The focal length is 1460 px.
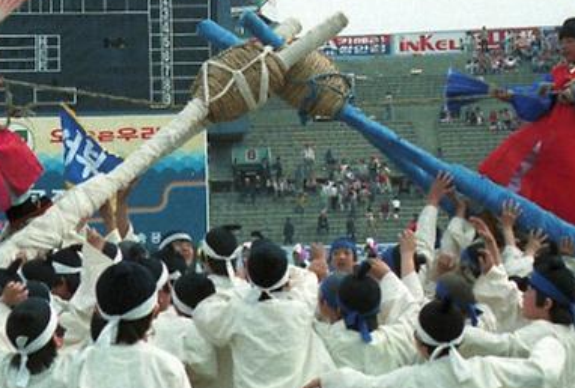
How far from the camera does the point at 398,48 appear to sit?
55943 millimetres

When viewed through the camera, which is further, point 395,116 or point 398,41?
point 398,41

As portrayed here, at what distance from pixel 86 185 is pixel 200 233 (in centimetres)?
1761

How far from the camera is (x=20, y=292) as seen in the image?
6.05m

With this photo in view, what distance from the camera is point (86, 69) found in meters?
25.9

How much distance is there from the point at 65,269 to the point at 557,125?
3.23m

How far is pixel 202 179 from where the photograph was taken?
26.0 m

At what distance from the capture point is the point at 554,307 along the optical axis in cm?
656

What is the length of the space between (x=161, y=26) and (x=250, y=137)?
11106 mm

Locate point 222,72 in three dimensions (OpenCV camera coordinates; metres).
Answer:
(-0.40, -0.74, 8.85)

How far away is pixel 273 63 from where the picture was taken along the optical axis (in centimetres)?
894

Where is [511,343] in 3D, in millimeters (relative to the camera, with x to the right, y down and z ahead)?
(921, 619, 6168)

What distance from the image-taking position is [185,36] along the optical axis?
26.2m

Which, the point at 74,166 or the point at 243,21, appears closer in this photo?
the point at 243,21

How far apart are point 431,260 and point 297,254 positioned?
3744 mm

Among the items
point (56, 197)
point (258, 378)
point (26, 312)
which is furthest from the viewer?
point (56, 197)

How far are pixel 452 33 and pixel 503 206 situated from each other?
4764 cm

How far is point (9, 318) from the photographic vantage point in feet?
17.5

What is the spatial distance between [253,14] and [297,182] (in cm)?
2428

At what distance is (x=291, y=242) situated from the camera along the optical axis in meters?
30.4

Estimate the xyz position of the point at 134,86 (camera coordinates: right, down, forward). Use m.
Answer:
(-2.73, -1.93, 26.02)

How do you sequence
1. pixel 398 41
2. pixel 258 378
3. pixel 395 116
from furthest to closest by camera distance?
pixel 398 41 > pixel 395 116 > pixel 258 378
